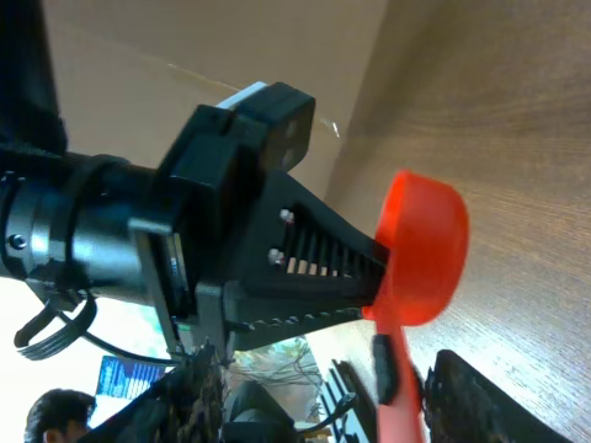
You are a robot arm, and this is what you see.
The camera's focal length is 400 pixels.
Please report the distance between the lens and the surface at (437, 122).
Answer:
47.0 centimeters
Which of the surface at (389, 297) and the surface at (84, 131) is at the greater distance from the camera?
Answer:
the surface at (84, 131)
Is it more than 10 centimeters from the camera to the surface at (574, 163)? (Y/N)
Answer:
Y
Is distance camera to the surface at (156, 123) smaller than 60 centimeters? (Y/N)
Answer:
N
Please tell me the depth of the surface at (351, 138) as seen from the camera.
Answer:
79.3 centimeters
What distance is the surface at (192, 51) from the camera at?
Answer:
76.7 centimeters
